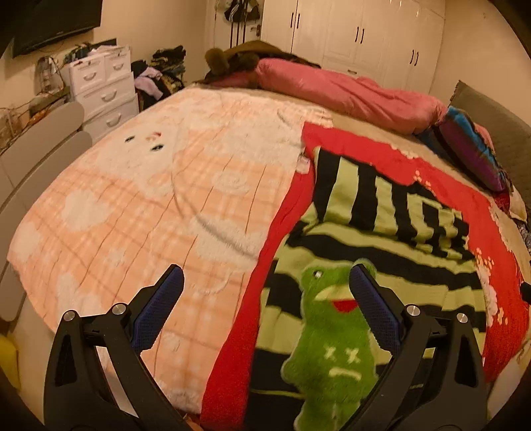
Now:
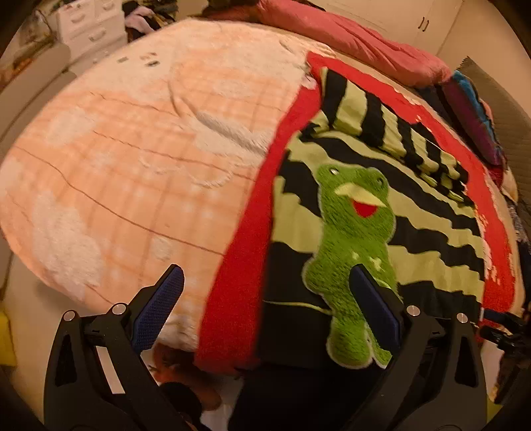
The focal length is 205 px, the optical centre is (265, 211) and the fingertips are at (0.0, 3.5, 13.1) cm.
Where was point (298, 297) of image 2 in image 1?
[277, 387]
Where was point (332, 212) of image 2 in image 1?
[312, 315]
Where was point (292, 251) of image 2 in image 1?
[272, 353]
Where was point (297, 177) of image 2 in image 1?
[280, 288]
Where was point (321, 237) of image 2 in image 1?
[299, 339]
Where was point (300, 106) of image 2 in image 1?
[292, 199]
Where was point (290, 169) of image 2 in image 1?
[275, 281]
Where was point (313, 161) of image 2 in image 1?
[298, 268]
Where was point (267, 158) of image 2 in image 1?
[258, 266]
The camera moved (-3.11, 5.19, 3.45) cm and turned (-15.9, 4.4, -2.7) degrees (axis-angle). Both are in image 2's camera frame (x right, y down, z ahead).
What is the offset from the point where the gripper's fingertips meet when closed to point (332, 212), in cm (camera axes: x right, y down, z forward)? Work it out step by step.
Match in image 1: (312, 315)
Lens distortion: large, but it has little effect on this depth
Without the rotation = (312, 315) rotated by (15.9, -4.4, 2.7) degrees = (289, 251)
Shift in x = 289 - 332 = -43 px
Pixels from centre = 289 - 265 = 24 px
Depth = (focal length × move right - pixels from centre × move ahead) / shift = (205 × (-3.11) - 24 × 3.45) / (-43) = (-637.55 - 82.8) / (-43) = -720.35 / (-43) = 16.8 cm
Right of the camera ≈ 5.7 cm
Down from the camera ≈ 0.1 cm
From the fingertips = (right, down, depth) - fingertips = (5.7, 0.1, 16.8) - (0.0, 3.5, 13.1) = (5.7, -3.4, 3.7) cm
Between the fingers? no
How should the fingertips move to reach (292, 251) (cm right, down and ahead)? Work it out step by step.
Match in image 1: (272, 353)
Lens distortion: large, but it has little effect on this depth
Without the rotation = (272, 353) rotated by (15.9, -4.4, 2.7) degrees = (252, 281)
Shift in x = 252 - 292 = -40 px
Pixels from centre = 252 - 265 = -13 px
Depth = (focal length × move right - pixels from centre × move ahead) / shift = (205 × (-3.11) - (-13) × 3.45) / (-40) = (-637.55 - (-44.85)) / (-40) = -592.7 / (-40) = 14.8 cm
Right of the camera = (x - centre x) × depth / focal length = (292 - 265) × 14.8 / 205 = 1.9 cm
Down from the camera = (y - centre y) × depth / focal length = (251 - 211) × 14.8 / 205 = 2.9 cm
From the fingertips = (right, down, depth) - fingertips = (1.9, 2.9, 14.8) - (0.0, 3.5, 13.1) = (1.9, -0.6, 1.7) cm
Between the fingers? no
